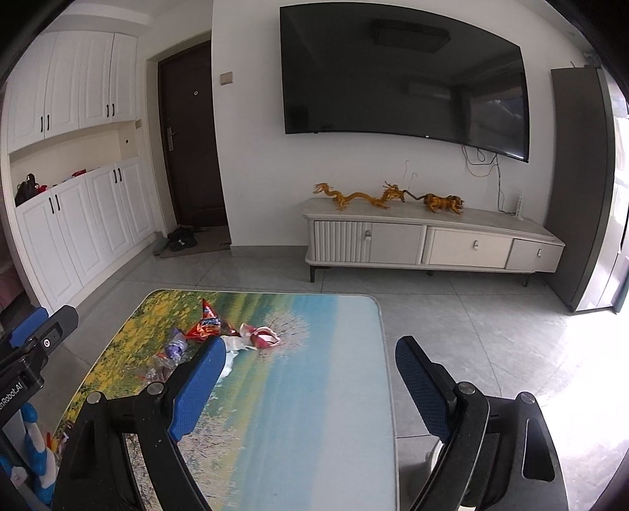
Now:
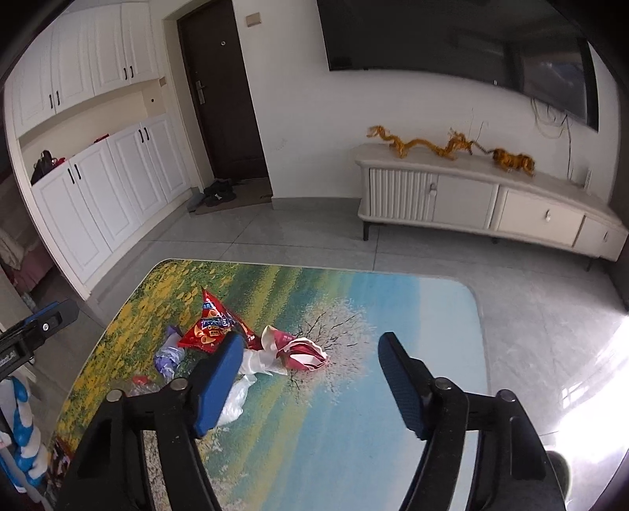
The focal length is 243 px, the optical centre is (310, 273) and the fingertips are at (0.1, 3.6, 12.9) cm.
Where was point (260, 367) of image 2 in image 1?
[241, 345]
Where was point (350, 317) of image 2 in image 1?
[293, 319]
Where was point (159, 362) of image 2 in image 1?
[171, 349]
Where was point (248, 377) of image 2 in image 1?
[233, 351]
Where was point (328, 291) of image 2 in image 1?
[279, 306]
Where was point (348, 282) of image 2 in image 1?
[292, 301]
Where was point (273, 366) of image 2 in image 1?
[248, 345]
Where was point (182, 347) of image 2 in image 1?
[186, 340]
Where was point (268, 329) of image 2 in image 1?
[244, 325]
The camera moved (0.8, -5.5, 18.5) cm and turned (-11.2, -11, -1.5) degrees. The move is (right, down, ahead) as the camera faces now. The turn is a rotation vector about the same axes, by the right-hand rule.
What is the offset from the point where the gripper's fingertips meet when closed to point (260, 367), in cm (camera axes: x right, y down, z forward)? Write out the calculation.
In image 1: (241, 345)
Lens distortion: small
Corrected for the turn = (241, 345) rotated by (11.2, 11, 1.5) degrees = (290, 293)
Parallax in y = 293 - 367 = -74 px
Pixels from centre = 293 - 273 = 20 px
Depth = (focal length × move down - pixels from centre × move ahead) / parallax = (243 × (-5.5) - 20 × 18.5) / (-74) = (-1336.5 - 370) / (-74) = -1706.5 / (-74) = 23.1 cm
Right of the camera ≈ -5.1 cm
Down from the camera ≈ 9.6 cm
From the fingertips = (right, down, depth) - fingertips = (-5.1, 9.6, 23.1) - (0.1, 3.6, 12.9) = (-5.2, 6.0, 10.2) cm
Would closing now pinch that exact spot? no
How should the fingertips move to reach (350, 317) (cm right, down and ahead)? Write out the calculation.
In image 1: (293, 319)
Lens distortion: small
Corrected for the turn = (293, 319) rotated by (11.2, 11, 1.5) degrees = (339, 271)
Parallax in y = 271 - 317 = -46 px
Pixels from centre = 271 - 273 = -2 px
Depth = (focal length × move down - pixels from centre × move ahead) / parallax = (243 × (-5.5) - (-2) × 18.5) / (-46) = (-1336.5 - (-37)) / (-46) = -1299.5 / (-46) = 28.2 cm
Right of the camera = (x - centre x) × depth / focal length = (350 - 310) × 28.2 / 243 = 4.6 cm
Down from the camera = (y - centre y) × depth / focal length = (317 - 273) × 28.2 / 243 = 5.1 cm
From the fingertips = (right, down, depth) - fingertips = (4.6, 5.1, 28.2) - (0.1, 3.6, 12.9) = (4.5, 1.5, 15.3) cm
Would closing now pinch that exact spot? no
